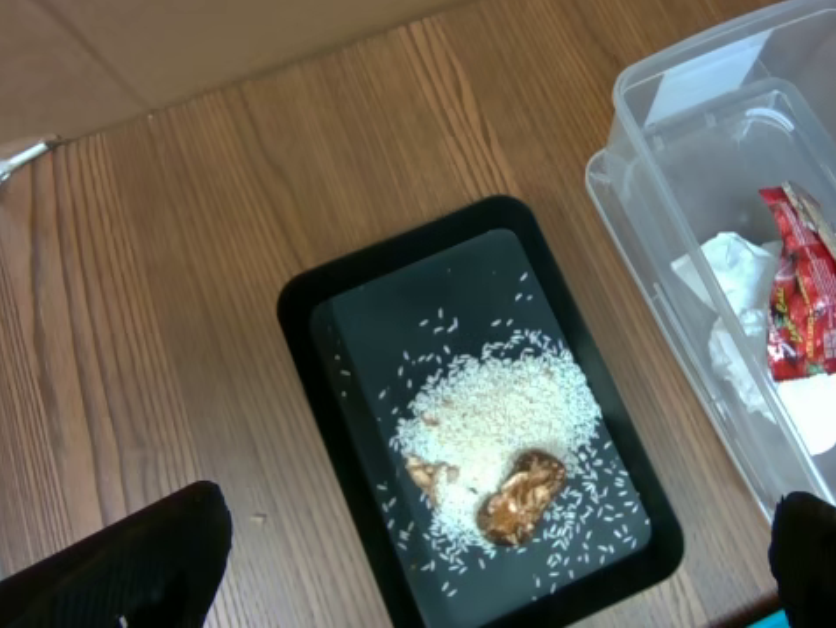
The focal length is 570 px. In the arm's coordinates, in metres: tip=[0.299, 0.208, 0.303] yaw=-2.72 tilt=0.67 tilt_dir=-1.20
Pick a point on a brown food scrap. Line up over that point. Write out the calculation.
Brown food scrap: at (510, 513)
Where the gripper would land: (481, 458)
Gap right in the picture ≈ 0.020 m
Gap up in the picture ≈ -0.035 m
Picture right, in the arm's axes = (cos(yaw), sin(yaw)) = (cos(-2.72), sin(-2.72)) = (-0.912, -0.409)
Picture up, in the arm's axes = (-sin(yaw), cos(yaw)) = (0.409, -0.912)
Move = gap right · picture right + gap up · picture up = 0.020 · (-0.912, -0.409) + (-0.035) · (0.409, -0.912) = (-0.033, 0.024) m
Goal = tip + move = (0.299, 0.208) + (-0.033, 0.024) = (0.266, 0.232) m
Distance to move = √((-0.033)² + 0.024²) = 0.041 m
Lined up already (within 0.02 m)? 0.041 ≥ 0.02, so no
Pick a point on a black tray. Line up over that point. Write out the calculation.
Black tray: at (472, 260)
Where the gripper would land: (481, 458)
Gap right in the picture ≈ -0.010 m
Gap up in the picture ≈ 0.142 m
Picture right, in the arm's axes = (cos(yaw), sin(yaw)) = (cos(-2.72), sin(-2.72)) = (-0.912, -0.409)
Picture up, in the arm's axes = (-sin(yaw), cos(yaw)) = (0.409, -0.912)
Move = gap right · picture right + gap up · picture up = -0.010 · (-0.912, -0.409) + 0.142 · (0.409, -0.912) = (0.067, -0.125) m
Goal = tip + move = (0.299, 0.208) + (0.067, -0.125) = (0.366, 0.083) m
Distance to move = √(0.067² + (-0.125)²) = 0.142 m
Lined up already (within 0.02 m)? 0.142 ≥ 0.02, so no
